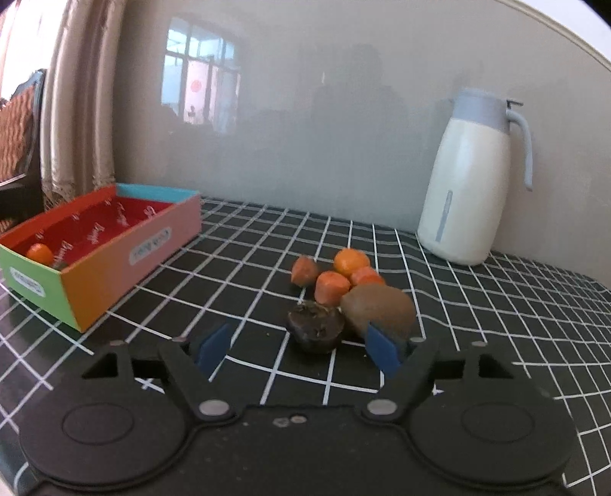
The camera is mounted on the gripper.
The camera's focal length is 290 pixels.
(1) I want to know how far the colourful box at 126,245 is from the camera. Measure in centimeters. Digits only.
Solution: 21.8
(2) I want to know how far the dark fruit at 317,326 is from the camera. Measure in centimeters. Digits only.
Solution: 19.7
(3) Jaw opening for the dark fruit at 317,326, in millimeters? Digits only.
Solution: 41
